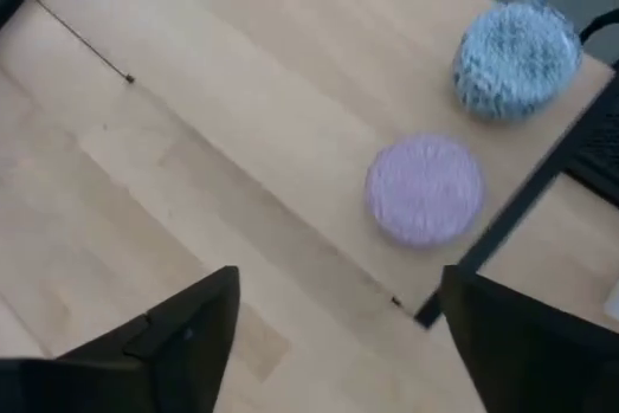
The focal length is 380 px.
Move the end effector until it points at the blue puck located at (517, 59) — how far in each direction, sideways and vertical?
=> 109 millimeters right, 63 millimeters up
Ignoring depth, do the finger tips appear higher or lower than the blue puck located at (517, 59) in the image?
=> lower
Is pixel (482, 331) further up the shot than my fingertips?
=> no
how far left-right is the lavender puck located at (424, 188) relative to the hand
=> 55 millimeters right
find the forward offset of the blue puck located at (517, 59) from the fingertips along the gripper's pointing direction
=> approximately 132 millimeters
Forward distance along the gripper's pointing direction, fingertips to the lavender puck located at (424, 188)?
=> approximately 101 millimeters
